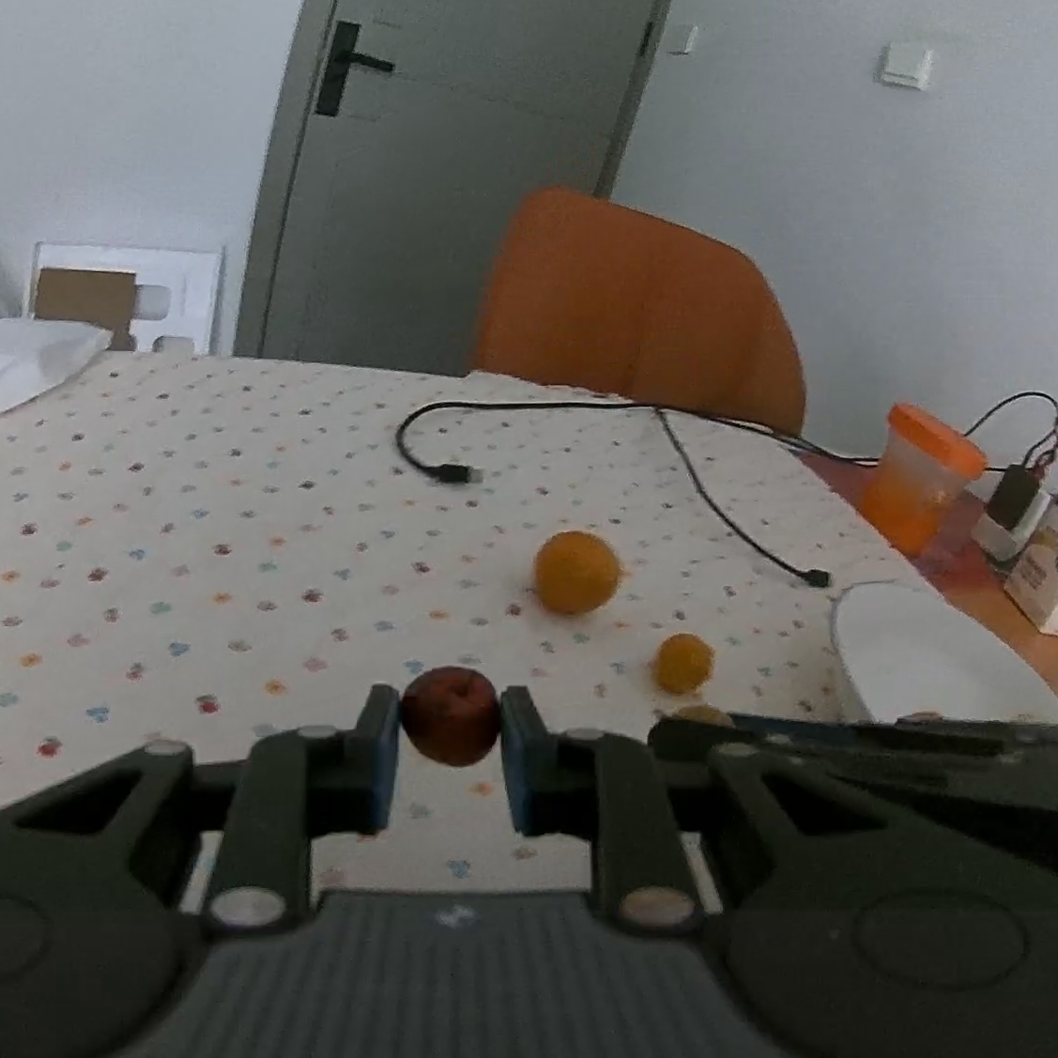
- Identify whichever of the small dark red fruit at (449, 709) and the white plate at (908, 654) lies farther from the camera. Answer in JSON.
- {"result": "white plate"}
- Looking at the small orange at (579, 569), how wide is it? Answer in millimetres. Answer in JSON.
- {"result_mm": 39}
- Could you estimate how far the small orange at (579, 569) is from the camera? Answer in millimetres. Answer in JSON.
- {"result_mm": 301}
